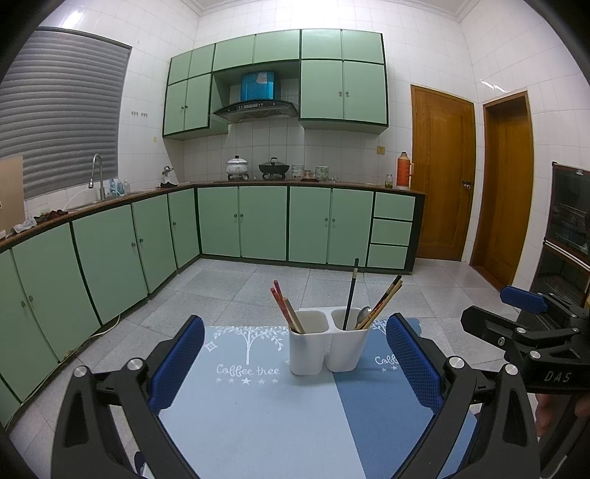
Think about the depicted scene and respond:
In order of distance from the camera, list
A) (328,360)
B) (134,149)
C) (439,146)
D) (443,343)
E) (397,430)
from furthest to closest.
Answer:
(439,146) → (134,149) → (443,343) → (328,360) → (397,430)

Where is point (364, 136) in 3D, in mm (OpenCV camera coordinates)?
(725, -1199, 2085)

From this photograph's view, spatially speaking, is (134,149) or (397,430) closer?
(397,430)

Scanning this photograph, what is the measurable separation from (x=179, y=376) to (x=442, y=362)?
114mm

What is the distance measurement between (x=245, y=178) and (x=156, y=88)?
5.086 feet

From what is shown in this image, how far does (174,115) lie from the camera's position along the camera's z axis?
1873 millimetres

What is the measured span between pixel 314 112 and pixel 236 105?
734mm

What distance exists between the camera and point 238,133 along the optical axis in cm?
228.0

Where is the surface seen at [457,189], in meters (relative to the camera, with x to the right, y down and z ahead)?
(1.880, -0.717, 2.064)

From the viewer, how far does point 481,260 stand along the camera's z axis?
6.969ft

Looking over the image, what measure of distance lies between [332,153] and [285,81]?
1001 millimetres

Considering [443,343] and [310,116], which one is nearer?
[443,343]

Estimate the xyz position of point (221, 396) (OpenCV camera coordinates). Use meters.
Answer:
(-0.136, 0.268, 0.339)

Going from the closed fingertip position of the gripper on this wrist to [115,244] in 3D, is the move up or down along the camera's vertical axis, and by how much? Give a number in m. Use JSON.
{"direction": "up", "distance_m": 0.076}

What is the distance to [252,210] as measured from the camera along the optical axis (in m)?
2.00

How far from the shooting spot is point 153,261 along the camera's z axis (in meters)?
1.48

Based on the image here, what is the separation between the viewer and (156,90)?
1645 mm

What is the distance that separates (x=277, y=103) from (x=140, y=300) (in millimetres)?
1972

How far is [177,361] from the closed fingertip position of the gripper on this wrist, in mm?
73

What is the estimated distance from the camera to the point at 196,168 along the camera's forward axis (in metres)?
2.49

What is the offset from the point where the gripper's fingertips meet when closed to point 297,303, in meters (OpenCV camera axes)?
(0.014, 0.335, 1.423)

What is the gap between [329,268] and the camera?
6.840 ft

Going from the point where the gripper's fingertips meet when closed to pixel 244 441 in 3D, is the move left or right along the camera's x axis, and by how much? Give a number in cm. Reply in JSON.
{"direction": "left", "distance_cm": 8.0}

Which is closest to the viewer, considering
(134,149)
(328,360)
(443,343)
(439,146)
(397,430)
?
(397,430)

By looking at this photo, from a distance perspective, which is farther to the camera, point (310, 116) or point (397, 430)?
point (310, 116)

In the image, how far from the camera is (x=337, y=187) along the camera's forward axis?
1.80 metres

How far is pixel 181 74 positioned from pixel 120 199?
1721 mm
